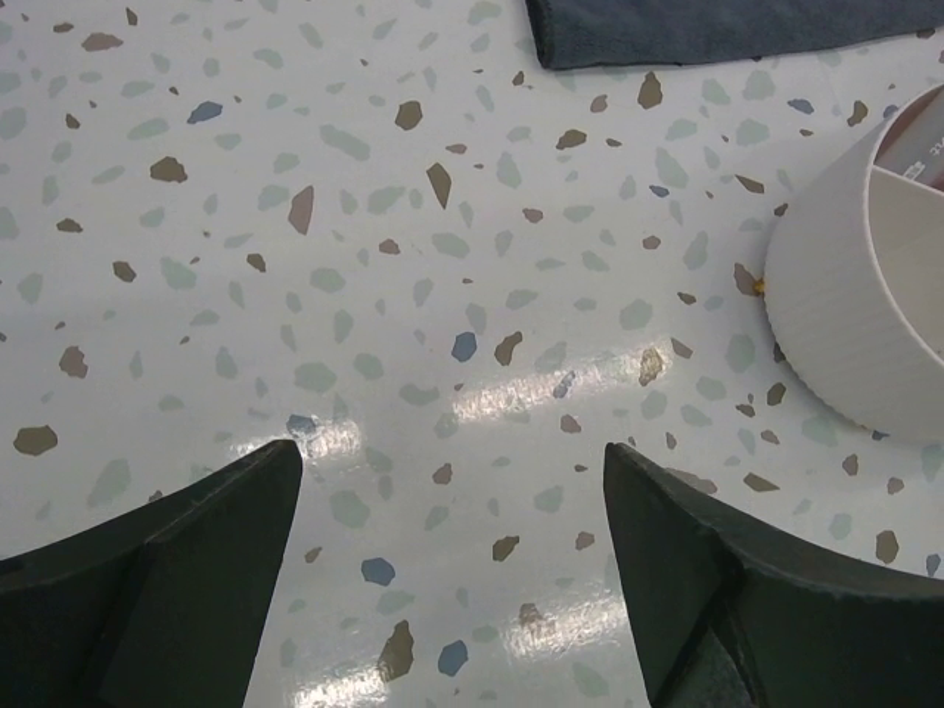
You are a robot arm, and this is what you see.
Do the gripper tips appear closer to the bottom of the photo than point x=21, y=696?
no
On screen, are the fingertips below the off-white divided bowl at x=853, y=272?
yes
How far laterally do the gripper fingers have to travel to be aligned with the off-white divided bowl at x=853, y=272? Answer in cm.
right: 15.2 cm
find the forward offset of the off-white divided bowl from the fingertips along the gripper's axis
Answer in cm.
about 8.9 cm
